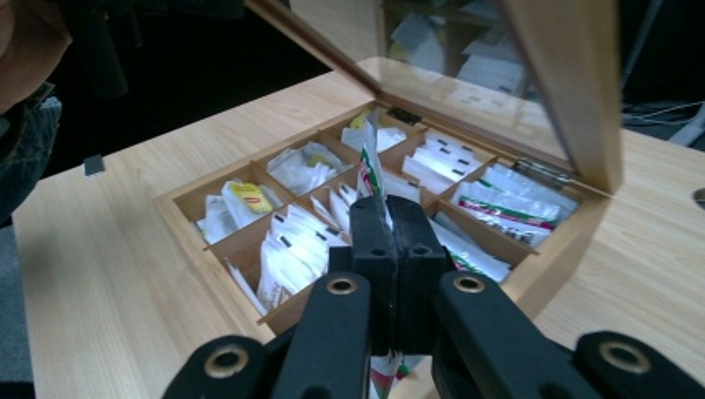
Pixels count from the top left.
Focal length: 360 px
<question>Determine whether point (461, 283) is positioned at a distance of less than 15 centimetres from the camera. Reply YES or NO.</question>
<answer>YES</answer>
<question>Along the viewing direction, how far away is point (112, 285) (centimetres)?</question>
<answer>30.2</answer>
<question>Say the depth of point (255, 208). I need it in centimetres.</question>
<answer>26.7</answer>
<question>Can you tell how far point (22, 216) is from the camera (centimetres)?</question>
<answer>37.9</answer>
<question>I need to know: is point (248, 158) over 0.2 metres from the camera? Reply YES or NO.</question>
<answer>YES</answer>
